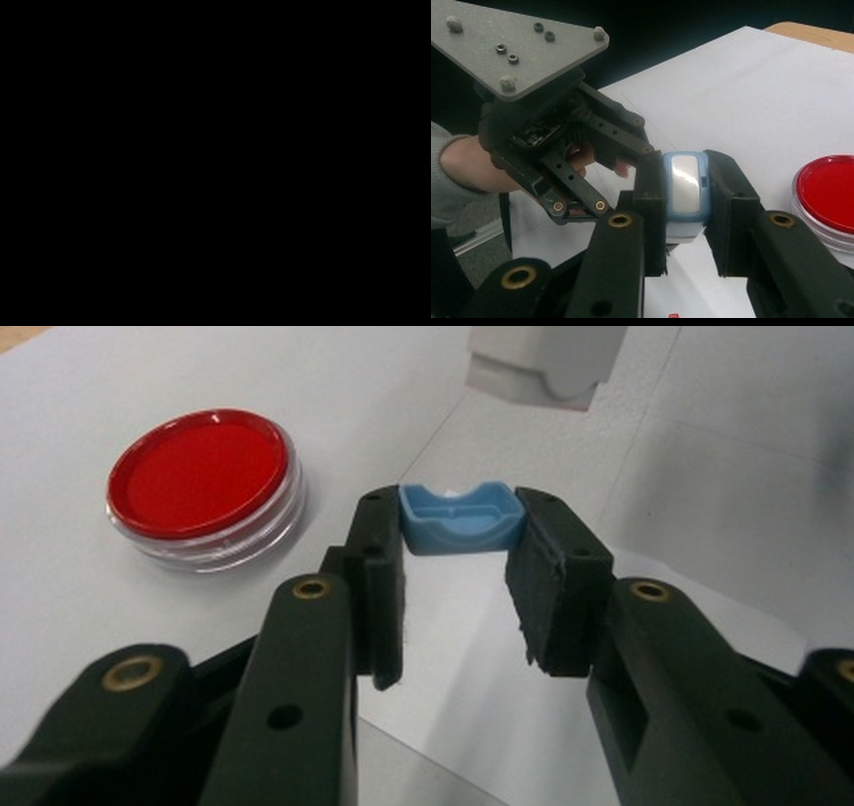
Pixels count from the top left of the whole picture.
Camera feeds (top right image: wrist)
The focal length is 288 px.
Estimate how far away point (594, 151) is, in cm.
20.6
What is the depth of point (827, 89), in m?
0.354
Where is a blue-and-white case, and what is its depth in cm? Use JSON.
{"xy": [685, 192], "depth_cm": 8.9}
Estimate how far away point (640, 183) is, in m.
0.082
